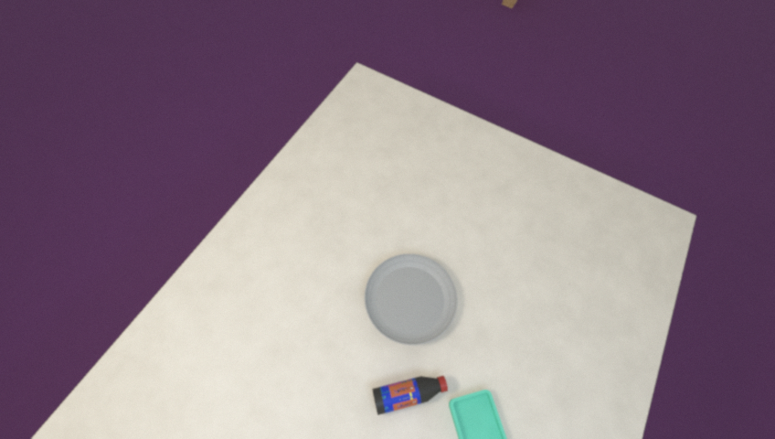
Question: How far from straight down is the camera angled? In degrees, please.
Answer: 27 deg.

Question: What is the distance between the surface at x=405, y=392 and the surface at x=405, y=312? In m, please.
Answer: 0.168 m.

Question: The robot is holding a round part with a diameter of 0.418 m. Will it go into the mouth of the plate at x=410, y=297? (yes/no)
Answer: No.

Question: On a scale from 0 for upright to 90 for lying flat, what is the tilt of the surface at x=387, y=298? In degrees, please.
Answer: 90 deg.

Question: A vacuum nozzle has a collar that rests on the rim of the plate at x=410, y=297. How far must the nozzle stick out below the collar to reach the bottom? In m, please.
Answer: 0.019 m.

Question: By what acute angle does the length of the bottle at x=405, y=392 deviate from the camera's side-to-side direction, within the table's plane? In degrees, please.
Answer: 14 deg.

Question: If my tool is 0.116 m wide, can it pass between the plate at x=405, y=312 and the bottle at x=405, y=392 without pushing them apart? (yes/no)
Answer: No.

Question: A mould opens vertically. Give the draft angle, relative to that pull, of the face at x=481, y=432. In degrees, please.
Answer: 90 deg.

